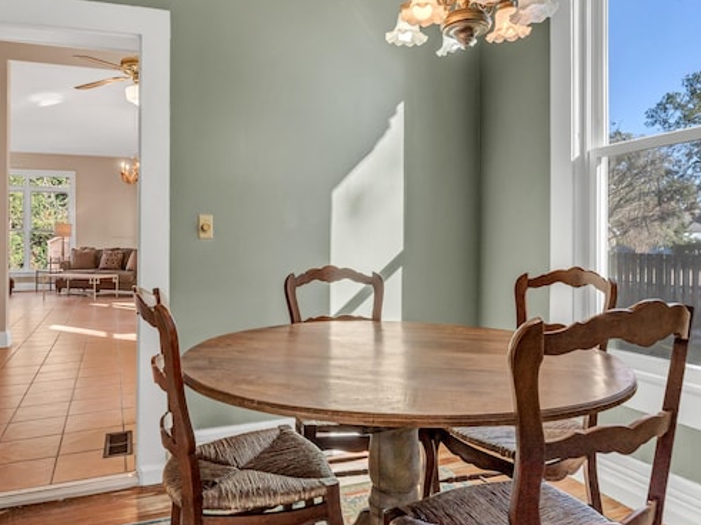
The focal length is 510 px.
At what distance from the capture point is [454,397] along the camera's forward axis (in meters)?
1.11

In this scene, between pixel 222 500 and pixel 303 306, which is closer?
pixel 222 500

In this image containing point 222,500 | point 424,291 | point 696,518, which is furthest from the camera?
point 424,291

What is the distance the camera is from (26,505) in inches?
84.0

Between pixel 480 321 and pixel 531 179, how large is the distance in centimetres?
93

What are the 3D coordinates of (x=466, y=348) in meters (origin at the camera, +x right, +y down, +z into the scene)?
(0.35, 0.27, 1.62)

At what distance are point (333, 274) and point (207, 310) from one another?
29.2 inches

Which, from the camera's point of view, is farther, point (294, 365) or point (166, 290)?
point (166, 290)

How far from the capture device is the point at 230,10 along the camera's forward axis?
2.57 meters

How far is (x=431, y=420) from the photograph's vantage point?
994 mm

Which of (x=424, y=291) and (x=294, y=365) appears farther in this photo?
(x=424, y=291)

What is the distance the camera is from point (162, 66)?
238cm

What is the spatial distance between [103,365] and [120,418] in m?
1.38

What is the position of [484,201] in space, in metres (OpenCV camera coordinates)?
(0.82, -0.38, 3.22)

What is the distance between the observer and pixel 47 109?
7.14 m

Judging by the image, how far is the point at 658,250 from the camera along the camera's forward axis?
2.32 m

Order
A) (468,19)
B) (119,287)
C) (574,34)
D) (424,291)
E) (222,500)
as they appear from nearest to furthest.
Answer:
(222,500) → (468,19) → (574,34) → (424,291) → (119,287)

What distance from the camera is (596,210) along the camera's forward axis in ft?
8.41

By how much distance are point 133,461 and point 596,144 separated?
9.07ft

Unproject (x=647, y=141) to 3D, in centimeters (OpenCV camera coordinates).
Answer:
(129, -53, 231)

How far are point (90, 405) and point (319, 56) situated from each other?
104 inches

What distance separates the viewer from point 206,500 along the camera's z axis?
1.27m

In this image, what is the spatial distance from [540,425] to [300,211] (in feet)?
6.67
